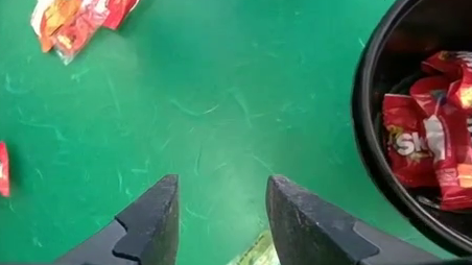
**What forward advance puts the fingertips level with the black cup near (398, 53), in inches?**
4.8 inches

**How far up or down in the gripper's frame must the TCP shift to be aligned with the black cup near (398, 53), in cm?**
up 3.0 centimeters

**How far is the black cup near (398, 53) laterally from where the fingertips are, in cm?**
right 11.4 centimeters

